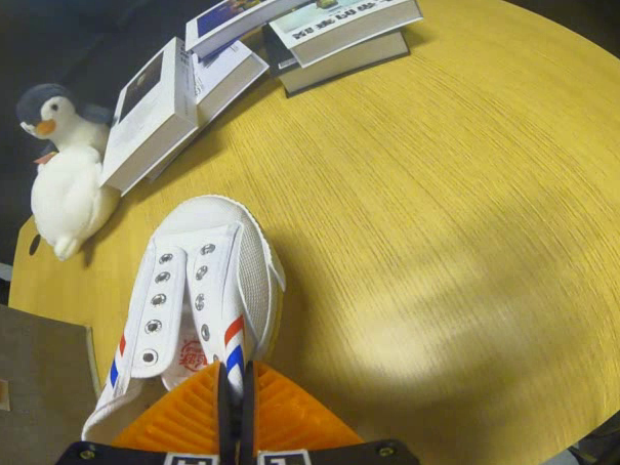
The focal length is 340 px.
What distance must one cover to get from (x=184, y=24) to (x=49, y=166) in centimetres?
44.6

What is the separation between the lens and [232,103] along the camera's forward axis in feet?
1.374

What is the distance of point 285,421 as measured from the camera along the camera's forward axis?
95 millimetres

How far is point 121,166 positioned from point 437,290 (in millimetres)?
375

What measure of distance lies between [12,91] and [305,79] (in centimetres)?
68.3

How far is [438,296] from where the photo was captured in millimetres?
224

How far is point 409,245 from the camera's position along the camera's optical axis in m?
0.246

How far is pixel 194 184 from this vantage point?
0.382 m

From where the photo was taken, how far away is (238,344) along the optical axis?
13.4 cm

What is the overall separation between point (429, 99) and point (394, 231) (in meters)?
0.150

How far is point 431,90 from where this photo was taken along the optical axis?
0.925 feet

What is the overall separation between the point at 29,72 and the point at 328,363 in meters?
0.835

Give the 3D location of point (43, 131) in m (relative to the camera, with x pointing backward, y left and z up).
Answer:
(-0.390, 0.413, 0.192)

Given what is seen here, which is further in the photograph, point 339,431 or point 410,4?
point 410,4

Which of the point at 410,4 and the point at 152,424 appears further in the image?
the point at 410,4

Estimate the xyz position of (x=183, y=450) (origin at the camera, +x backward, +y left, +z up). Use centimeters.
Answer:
(-7.2, 3.2, -7.2)

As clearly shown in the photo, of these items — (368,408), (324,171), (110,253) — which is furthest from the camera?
(110,253)

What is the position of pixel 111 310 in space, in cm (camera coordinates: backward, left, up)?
(-36.5, 24.9, -11.8)

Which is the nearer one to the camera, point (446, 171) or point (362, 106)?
point (446, 171)

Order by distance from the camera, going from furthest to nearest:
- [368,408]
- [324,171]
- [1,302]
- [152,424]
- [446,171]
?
[1,302] > [324,171] > [446,171] > [368,408] > [152,424]

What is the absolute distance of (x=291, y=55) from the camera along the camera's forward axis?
0.351 meters

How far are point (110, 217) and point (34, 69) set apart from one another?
1.593 feet

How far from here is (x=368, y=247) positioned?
260 millimetres
